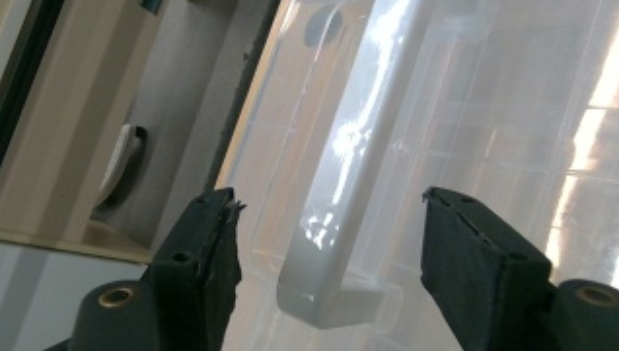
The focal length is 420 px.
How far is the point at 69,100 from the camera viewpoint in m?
1.21

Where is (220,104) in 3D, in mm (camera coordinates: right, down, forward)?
(-333, -264, 1580)

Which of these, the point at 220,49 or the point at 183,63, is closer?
the point at 220,49

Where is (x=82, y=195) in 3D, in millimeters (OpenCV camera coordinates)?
(-707, 64, 1277)

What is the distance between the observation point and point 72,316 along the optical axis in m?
1.28

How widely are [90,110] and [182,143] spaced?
441 mm

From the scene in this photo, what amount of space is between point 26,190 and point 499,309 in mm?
1373

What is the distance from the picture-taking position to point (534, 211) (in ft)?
0.86

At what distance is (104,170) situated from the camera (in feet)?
4.30

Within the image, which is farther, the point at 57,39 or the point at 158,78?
the point at 158,78

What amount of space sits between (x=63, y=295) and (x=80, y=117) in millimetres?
547

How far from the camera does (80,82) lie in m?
1.23

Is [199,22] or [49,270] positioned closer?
[49,270]

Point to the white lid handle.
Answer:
[343, 217]

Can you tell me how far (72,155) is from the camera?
123.8 centimetres

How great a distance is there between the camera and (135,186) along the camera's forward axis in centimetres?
179.2

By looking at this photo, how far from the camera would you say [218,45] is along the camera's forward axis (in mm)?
1697

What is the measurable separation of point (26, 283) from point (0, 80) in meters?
0.57
